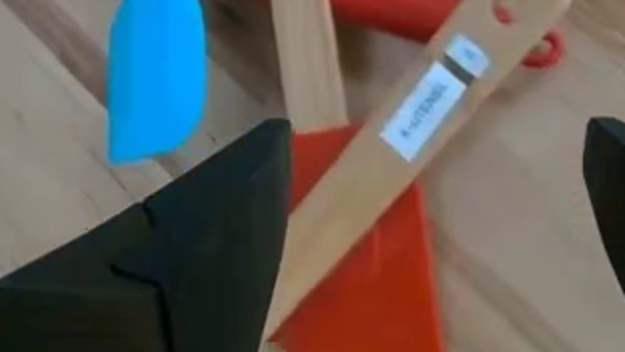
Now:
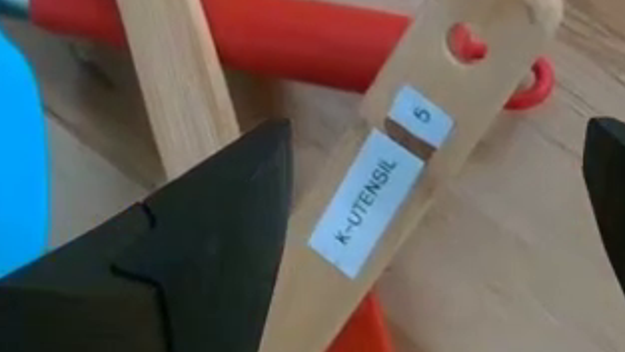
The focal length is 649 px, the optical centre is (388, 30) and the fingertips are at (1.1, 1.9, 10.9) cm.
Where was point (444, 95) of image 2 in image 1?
[485, 43]
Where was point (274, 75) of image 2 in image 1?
[366, 25]
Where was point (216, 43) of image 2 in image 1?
out of view
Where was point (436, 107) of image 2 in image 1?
[479, 50]
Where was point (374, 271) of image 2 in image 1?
[423, 160]
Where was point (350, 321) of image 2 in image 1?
[401, 196]
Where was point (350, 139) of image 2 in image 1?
[418, 67]
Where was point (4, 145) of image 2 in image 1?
[180, 51]
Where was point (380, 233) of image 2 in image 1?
[430, 133]
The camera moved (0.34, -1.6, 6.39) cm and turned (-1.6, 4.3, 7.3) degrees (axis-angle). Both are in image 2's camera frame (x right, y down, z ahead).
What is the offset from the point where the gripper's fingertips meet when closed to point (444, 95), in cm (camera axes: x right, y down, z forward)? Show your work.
Match in image 1: (485, 43)
Lens distortion: small
Without the rotation = (485, 43) rotated by (1.6, -4.3, -7.3) degrees = (436, 16)
Disparity in y = 16 - 95 = -79 px
Pixels from centre = 16 - 30 = -14 px
Depth = (focal length × move down - pixels from centre × move ahead) / disparity = (649 × (-1.6) - (-14) × 6.39) / (-79) = (-1038.4 - (-89.46)) / (-79) = -948.94 / (-79) = 12.0 cm
Right of the camera = (x - centre x) × depth / focal length = (444 - 388) × 12.0 / 649 = 1.0 cm
Down from the camera = (y - centre y) × depth / focal length = (95 - 30) × 12.0 / 649 = 1.2 cm
Offset = (right, down, depth) - fingertips = (1.0, 1.2, 12.0) - (1.1, 1.9, 10.9) = (-0.1, -0.7, 1.1) cm
Is that point where the fingertips would close? maybe
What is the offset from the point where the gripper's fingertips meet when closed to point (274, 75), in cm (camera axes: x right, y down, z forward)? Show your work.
Match in image 1: (366, 25)
Lens distortion: small
Without the rotation = (366, 25) rotated by (1.6, -4.3, -7.3) degrees = (316, 13)
Disparity in y = 13 - 75 = -62 px
Pixels from centre = 13 - 30 = -17 px
Depth = (focal length × move down - pixels from centre × move ahead) / disparity = (649 × (-1.6) - (-17) × 6.39) / (-62) = (-1038.4 - (-108.63)) / (-62) = -929.77 / (-62) = 15.0 cm
Right of the camera = (x - centre x) × depth / focal length = (274 - 388) × 15.0 / 649 = -2.6 cm
Down from the camera = (y - centre y) × depth / focal length = (75 - 30) × 15.0 / 649 = 1.0 cm
Offset = (right, down, depth) - fingertips = (-2.6, 1.0, 15.0) - (1.1, 1.9, 10.9) = (-3.7, -0.9, 4.1) cm
Is that point where the fingertips would close? no
